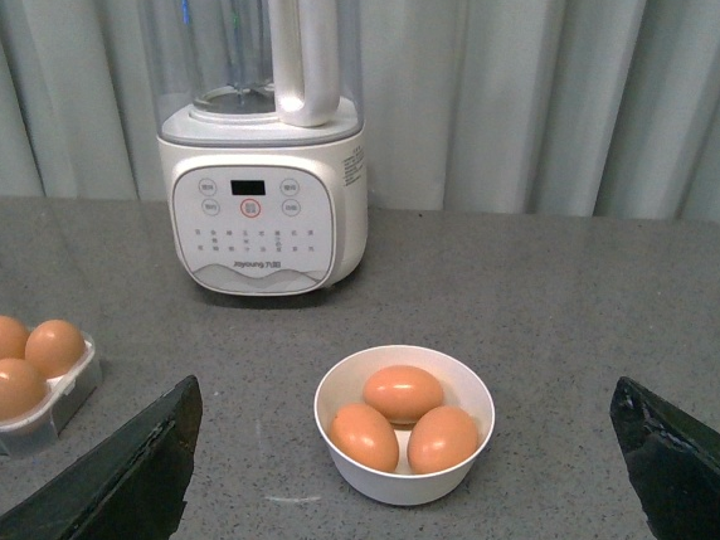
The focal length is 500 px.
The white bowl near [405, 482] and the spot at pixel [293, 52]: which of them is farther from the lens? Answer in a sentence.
In terms of distance to the camera, between the white bowl near [405, 482] and the spot at pixel [293, 52] the larger belongs to the spot at pixel [293, 52].
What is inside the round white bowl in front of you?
There are three brown eggs inside the white bowl.
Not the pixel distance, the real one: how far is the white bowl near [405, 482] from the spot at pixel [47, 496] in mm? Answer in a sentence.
The distance from the white bowl near [405, 482] to the spot at pixel [47, 496] is 254 mm.
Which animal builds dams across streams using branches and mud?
Beavers build dams out of branches and mud.
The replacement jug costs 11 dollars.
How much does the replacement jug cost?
11 dollars
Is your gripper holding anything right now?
No, the gripper is open and isn't holding anything.
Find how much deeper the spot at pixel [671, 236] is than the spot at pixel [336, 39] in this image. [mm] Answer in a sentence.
The distance from the camera to the spot at pixel [671, 236] exceeds that to the spot at pixel [336, 39] by 262 mm.
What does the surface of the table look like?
The tabletop is dark grey with a fine speckled texture.
